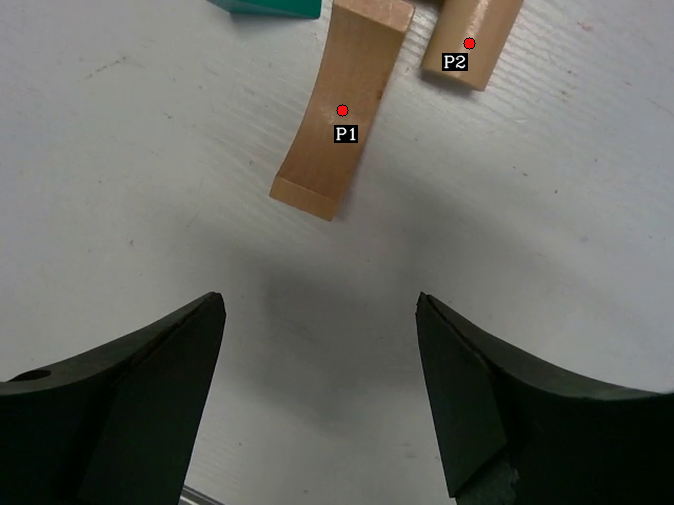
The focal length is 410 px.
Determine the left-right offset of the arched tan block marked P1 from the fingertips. right: 0.8 centimeters
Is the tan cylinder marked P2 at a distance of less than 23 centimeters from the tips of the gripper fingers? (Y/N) Y
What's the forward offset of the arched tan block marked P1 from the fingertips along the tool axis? approximately 5.6 centimeters
